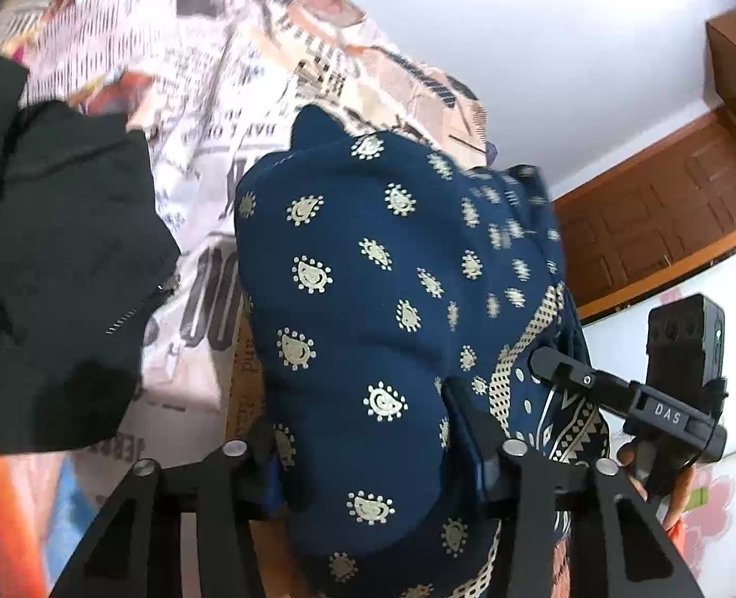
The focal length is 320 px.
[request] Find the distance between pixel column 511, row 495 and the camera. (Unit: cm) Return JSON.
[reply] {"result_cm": 6.3}
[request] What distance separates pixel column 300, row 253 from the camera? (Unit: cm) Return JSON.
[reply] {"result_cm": 9.3}
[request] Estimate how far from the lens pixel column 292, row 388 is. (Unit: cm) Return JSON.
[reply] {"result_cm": 8.7}
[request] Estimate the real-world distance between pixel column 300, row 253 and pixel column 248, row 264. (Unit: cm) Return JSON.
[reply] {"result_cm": 1.8}
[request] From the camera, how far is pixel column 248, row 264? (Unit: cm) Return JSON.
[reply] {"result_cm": 9.6}
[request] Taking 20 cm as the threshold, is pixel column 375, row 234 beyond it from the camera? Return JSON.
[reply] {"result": false}
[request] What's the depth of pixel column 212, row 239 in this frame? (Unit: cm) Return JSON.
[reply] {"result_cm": 16.2}
